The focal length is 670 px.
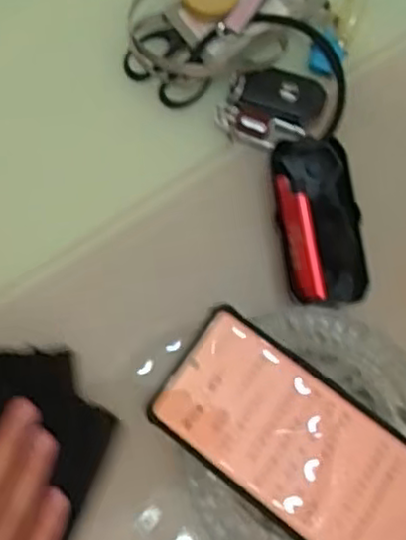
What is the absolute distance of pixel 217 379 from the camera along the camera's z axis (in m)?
0.395

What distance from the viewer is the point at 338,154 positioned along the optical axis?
44.0 centimetres

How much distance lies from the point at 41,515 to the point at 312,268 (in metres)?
0.213

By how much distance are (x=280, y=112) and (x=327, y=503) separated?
0.802 feet

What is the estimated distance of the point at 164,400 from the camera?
0.386 meters

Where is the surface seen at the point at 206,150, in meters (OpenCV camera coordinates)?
(0.003, -0.086, 0.471)

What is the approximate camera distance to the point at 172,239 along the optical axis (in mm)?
460

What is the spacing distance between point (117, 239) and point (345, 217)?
6.01 inches

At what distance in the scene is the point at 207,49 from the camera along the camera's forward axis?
18.39 inches

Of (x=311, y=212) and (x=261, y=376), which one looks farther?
(x=311, y=212)

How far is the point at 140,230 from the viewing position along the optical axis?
0.461 metres

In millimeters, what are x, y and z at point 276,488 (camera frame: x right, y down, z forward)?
(38, 114, 389)

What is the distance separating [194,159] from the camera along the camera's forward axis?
0.473 meters

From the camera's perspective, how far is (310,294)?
424mm

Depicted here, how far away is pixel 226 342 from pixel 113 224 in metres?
0.120

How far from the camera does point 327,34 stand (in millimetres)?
478

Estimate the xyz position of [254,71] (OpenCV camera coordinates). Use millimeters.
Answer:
(37, -140, 460)

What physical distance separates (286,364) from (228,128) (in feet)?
0.550

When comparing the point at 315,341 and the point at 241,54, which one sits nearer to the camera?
the point at 315,341

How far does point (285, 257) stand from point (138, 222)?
0.103 meters
